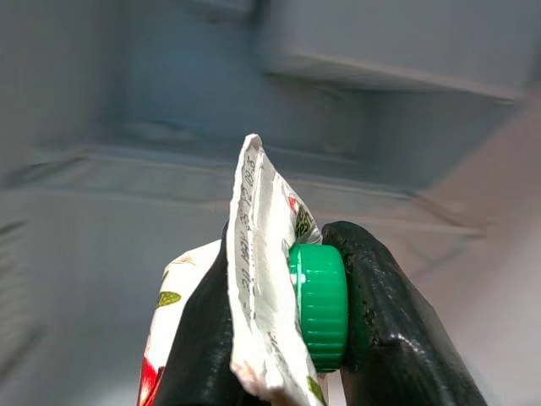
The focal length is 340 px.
If I'm looking through this camera, how far away is the green cap located at (x=316, y=266)? Round it. Write numbers in words.
three inches
Please estimate the real-world length of the green cap located at (x=316, y=266), taking its longest visible dimension. Round it. Write numbers in words.
one inch
